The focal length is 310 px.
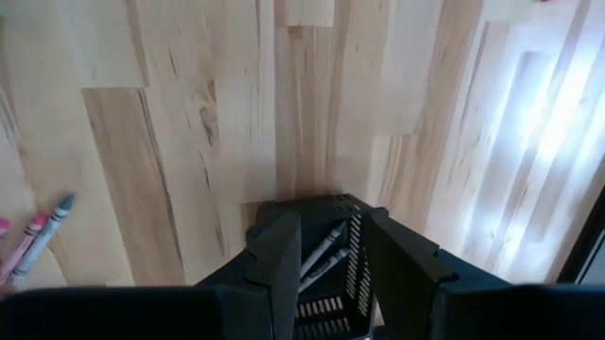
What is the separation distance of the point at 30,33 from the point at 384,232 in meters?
0.238

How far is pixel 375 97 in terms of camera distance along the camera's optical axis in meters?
0.258

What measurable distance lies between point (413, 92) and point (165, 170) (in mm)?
216

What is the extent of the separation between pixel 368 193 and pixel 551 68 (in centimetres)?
20.9

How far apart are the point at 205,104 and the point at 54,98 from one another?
97mm

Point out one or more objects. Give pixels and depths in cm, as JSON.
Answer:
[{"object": "black tray", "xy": [333, 269], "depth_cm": 32.3}]

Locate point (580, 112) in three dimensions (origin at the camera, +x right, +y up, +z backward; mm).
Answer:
(286, 60, -318)

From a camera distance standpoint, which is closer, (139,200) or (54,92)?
(54,92)

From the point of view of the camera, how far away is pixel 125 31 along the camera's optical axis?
0.644 ft

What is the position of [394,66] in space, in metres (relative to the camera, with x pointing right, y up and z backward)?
(0.071, 0.085, -0.250)

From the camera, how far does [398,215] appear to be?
320mm

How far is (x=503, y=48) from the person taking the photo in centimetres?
26.6

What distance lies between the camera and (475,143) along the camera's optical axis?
303mm

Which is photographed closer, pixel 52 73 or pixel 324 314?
pixel 52 73

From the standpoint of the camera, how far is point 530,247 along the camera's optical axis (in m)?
0.398

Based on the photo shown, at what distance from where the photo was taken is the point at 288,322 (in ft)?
0.252

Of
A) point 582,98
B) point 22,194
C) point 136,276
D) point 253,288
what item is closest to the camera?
point 253,288

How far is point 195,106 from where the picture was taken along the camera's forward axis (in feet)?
0.744
